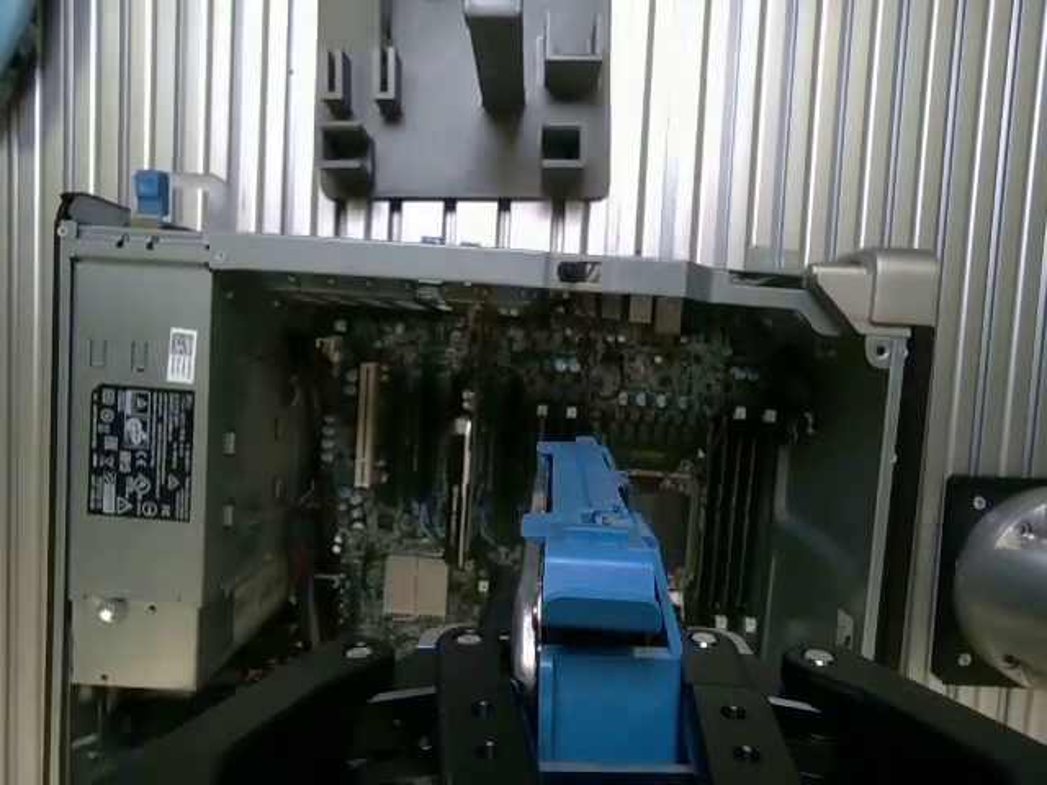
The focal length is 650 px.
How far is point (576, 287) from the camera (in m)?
0.303
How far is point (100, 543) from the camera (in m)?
0.316
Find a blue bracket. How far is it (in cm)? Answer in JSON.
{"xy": [609, 690], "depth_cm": 10.3}
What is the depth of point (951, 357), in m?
0.475
